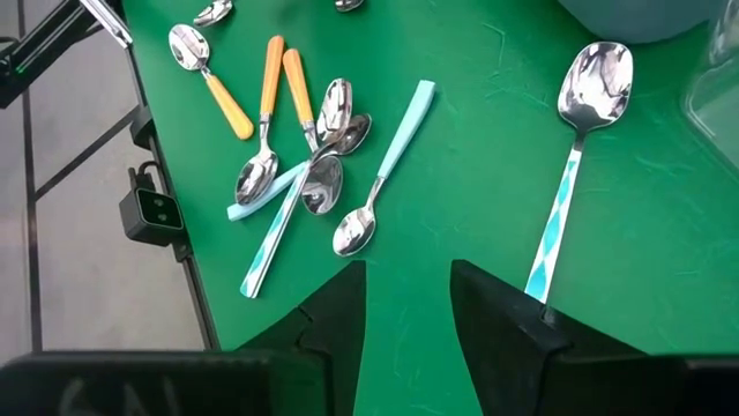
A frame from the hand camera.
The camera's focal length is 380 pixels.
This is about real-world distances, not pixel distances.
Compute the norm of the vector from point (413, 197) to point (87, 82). 103.9 inches
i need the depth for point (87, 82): 85.6 inches
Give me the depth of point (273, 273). 12.6 inches
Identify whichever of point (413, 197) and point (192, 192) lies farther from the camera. point (192, 192)
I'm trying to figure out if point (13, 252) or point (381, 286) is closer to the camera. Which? point (381, 286)
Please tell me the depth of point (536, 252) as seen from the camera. 9.7 inches
